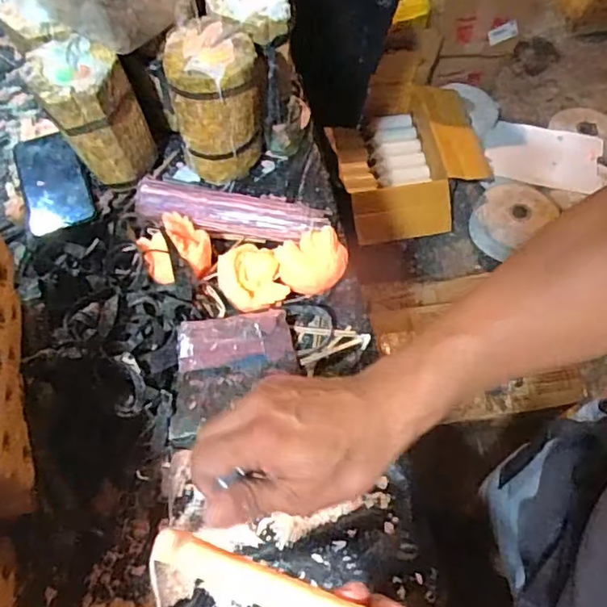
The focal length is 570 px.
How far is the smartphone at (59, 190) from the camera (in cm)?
67.4
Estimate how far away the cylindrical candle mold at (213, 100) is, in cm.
63.2
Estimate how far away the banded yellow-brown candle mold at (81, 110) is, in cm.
61.6
